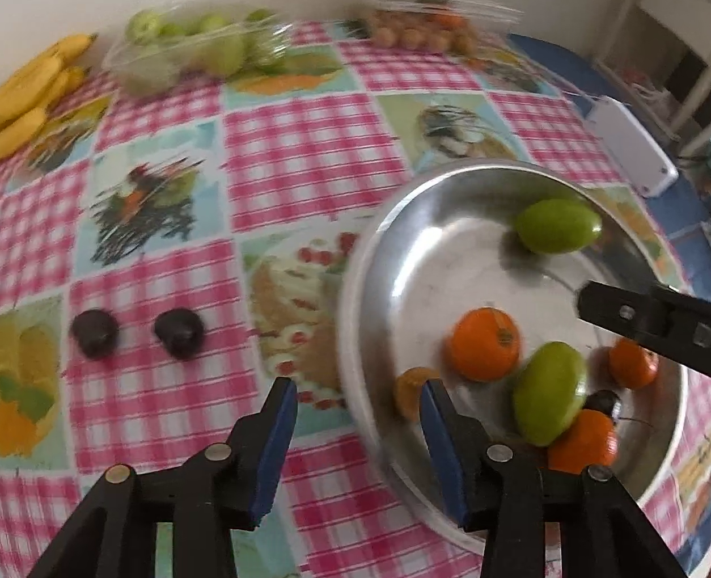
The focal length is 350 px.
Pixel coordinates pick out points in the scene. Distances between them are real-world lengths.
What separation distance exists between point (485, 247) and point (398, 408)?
4.50 inches

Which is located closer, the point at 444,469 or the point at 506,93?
the point at 444,469

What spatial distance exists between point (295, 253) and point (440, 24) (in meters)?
0.317

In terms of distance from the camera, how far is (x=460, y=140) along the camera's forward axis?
0.250 meters

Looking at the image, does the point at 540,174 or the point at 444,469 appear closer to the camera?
the point at 444,469

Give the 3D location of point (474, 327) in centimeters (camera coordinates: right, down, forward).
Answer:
(5.5, 1.8, 15.5)

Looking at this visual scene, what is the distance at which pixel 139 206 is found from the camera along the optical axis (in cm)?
20.2

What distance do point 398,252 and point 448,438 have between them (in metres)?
0.115

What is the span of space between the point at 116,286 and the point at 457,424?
198 mm

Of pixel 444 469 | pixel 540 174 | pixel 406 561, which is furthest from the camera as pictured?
pixel 540 174

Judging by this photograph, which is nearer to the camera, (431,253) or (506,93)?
(431,253)

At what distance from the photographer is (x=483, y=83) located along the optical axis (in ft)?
0.963

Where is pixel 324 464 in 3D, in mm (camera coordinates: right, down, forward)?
(-15, 82, 149)

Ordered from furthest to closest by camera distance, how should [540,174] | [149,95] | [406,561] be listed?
[149,95], [540,174], [406,561]

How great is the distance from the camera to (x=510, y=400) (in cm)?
16.7

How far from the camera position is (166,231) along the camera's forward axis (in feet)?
0.637

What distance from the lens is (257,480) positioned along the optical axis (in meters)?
0.069

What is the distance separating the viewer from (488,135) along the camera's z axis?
257 mm

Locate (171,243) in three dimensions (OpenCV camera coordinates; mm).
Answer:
(-112, -28, 191)

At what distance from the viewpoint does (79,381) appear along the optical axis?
15.0 centimetres

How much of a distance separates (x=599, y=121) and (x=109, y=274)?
0.469 m

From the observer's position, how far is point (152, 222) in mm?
197

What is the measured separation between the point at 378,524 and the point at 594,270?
21.3cm
